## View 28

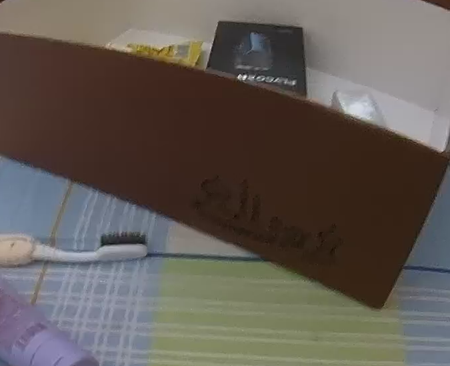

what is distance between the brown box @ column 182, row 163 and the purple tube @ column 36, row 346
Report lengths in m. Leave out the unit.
0.131
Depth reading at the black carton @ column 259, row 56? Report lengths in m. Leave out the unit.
0.409
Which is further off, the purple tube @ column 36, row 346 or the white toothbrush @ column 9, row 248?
white toothbrush
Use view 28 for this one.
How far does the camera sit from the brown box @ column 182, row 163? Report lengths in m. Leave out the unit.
0.289
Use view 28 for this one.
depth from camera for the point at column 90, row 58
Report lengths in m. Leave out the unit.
0.268
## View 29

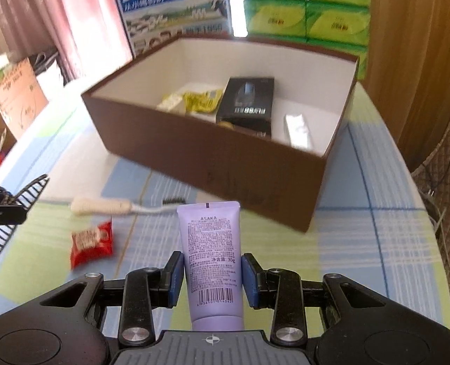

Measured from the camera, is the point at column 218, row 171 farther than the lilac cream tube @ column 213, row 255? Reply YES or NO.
YES
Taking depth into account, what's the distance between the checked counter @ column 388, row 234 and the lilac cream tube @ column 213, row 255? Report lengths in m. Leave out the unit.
0.243
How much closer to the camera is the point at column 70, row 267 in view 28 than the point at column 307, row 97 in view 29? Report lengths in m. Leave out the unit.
0.124
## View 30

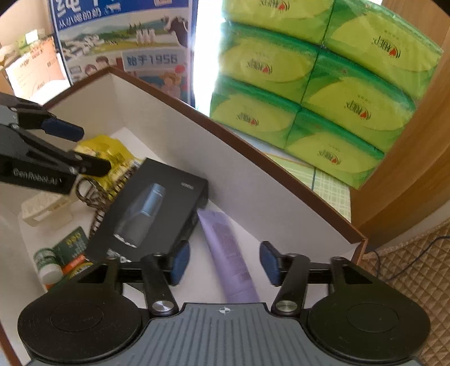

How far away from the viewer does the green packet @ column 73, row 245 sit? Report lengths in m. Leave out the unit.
0.205
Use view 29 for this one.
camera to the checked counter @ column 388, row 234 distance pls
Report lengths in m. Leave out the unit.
0.265
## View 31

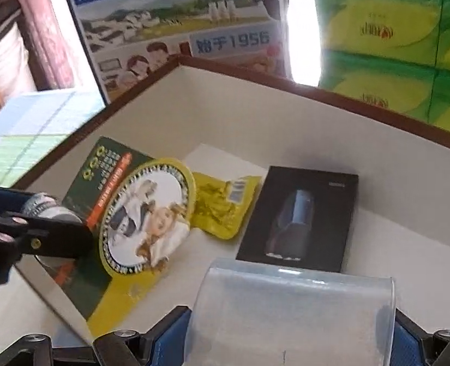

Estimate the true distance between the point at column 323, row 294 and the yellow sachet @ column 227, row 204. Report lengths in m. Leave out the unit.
0.268
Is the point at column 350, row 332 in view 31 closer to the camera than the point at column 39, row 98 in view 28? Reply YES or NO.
YES
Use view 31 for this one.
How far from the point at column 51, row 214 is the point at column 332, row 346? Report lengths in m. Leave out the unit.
0.154
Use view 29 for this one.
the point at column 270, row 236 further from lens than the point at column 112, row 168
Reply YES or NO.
NO
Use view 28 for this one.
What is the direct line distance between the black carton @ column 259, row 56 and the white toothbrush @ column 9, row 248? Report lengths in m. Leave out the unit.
0.249
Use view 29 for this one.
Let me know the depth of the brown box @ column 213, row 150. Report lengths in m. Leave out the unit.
0.259
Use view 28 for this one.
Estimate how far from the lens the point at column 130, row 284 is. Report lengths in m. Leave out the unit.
0.292
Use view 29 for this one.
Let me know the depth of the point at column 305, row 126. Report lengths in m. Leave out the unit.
0.321
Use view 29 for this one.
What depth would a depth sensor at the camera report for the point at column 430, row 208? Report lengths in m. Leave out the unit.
0.604
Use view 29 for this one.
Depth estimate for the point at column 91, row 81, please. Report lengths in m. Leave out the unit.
0.645
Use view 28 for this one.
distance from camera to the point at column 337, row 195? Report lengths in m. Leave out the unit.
0.249
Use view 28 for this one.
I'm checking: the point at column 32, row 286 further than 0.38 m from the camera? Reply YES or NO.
NO
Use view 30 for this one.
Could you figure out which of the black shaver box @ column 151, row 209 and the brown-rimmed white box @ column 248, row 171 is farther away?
black shaver box
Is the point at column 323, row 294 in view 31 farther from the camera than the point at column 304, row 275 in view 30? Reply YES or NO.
YES
